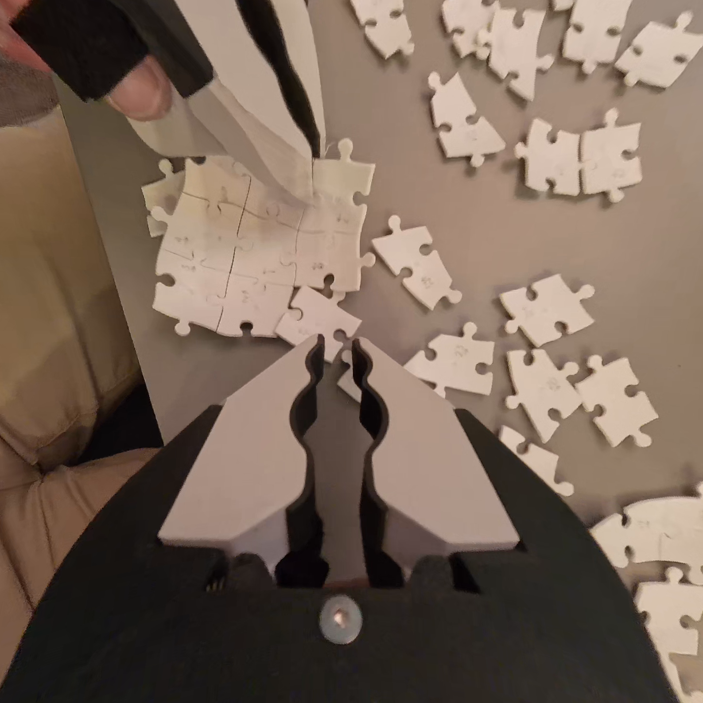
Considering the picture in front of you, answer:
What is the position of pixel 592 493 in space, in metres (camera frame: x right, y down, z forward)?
(0.103, 0.061, 0.153)

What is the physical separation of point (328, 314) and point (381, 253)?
36 mm

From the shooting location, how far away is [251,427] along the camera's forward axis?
0.280 feet

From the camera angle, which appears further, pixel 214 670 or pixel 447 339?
pixel 447 339

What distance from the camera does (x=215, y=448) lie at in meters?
0.079

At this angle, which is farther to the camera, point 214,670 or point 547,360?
point 547,360

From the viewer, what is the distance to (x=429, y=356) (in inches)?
6.28

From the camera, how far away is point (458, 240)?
16.7cm

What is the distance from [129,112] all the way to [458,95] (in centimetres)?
13.7

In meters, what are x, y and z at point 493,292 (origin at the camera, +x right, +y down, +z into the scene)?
(0.063, -0.026, 0.164)

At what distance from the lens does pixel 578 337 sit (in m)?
0.162

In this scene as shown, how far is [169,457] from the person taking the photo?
0.250ft

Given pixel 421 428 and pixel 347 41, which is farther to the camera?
pixel 347 41

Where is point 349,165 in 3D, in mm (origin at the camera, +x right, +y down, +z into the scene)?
(-1, -75, 151)

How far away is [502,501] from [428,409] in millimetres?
30

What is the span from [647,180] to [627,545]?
16.0 centimetres

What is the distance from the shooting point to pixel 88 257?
23.5 cm

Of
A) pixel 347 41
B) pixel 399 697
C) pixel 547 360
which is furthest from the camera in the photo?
pixel 347 41

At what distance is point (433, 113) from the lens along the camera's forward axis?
17.4cm

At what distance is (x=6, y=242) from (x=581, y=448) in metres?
0.332

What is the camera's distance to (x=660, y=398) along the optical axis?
0.159 metres

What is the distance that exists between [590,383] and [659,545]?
7.2 centimetres

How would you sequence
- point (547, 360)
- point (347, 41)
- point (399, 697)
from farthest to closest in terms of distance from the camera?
point (347, 41) > point (547, 360) > point (399, 697)
